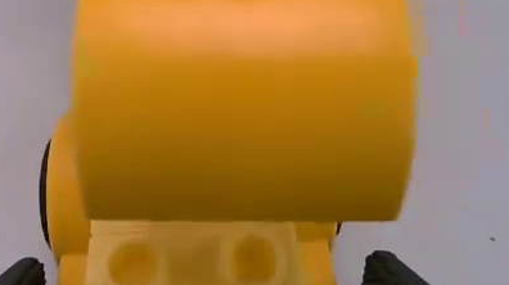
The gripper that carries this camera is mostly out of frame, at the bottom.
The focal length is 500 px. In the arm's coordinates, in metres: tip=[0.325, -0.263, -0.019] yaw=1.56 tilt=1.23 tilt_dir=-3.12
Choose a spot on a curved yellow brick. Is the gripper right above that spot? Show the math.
Curved yellow brick: at (237, 85)
Going straight down, the gripper lands at: (205, 284)
Error right in the picture: about 0.008 m
Error up in the picture: about -0.007 m (measured parallel to the ground, though from here the point appears above the landing spot)
Picture right, in the arm's axes = (cos(yaw), sin(yaw)) = (cos(1.56), sin(1.56)) = (0.011, 1.000)
Picture up, in the arm's axes = (-sin(yaw), cos(yaw)) = (-1.000, 0.011)
Move = error right * picture right + error up * picture up = 0.008 * (0.011, 1.000) + (-0.007) * (-1.000, 0.011) = (0.007, 0.008) m
Goal = tip + move = (0.325, -0.263) + (0.007, 0.008) = (0.332, -0.255) m
Distance to move = sqrt(0.007^2 + 0.008^2) = 0.011 m
Lined up (within 0.02 m)? 0.011 < 0.02, so yes
